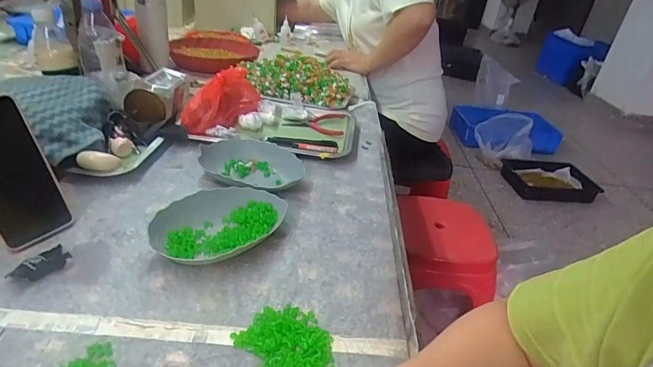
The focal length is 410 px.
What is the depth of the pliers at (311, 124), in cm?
81.6
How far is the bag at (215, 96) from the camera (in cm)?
76.0
